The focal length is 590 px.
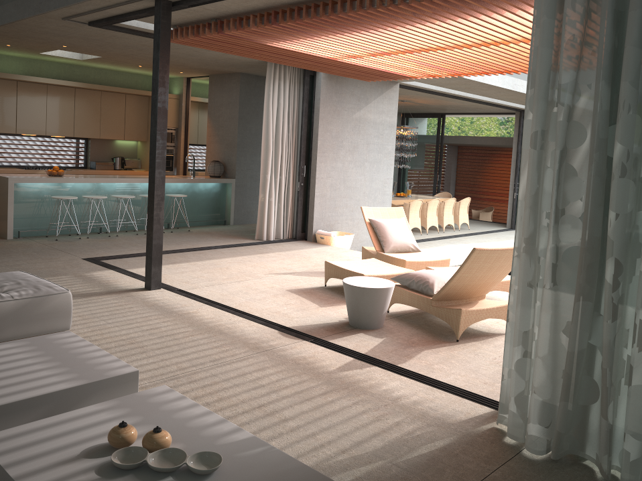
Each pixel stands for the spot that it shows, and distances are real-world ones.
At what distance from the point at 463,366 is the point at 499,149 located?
18.0m

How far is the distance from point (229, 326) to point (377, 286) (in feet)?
4.34

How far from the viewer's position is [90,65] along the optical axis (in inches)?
451

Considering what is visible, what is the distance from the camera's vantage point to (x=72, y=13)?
21.9ft

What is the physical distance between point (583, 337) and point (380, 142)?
27.6 ft

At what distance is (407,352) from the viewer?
4773 millimetres

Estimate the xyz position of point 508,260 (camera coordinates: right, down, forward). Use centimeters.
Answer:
(165, 18, 522)

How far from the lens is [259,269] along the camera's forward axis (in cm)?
761

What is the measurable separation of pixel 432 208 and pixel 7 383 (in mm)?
11896

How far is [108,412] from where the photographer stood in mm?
2852

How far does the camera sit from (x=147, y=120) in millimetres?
12359

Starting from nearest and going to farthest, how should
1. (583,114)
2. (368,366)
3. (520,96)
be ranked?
(583,114) < (368,366) < (520,96)

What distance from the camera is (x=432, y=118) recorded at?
1870cm

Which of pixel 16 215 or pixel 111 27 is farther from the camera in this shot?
pixel 16 215

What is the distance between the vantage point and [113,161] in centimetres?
1221

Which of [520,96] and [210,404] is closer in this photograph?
[210,404]

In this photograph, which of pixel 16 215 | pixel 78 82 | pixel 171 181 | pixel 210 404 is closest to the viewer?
pixel 210 404

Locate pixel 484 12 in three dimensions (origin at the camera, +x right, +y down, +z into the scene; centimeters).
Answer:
(138, -192, 486)

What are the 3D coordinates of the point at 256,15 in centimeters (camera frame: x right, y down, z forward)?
(-70, -243, 621)

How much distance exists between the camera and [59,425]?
270 cm

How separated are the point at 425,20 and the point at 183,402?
154 inches

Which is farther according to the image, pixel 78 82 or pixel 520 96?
pixel 520 96

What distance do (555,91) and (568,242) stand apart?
0.81m
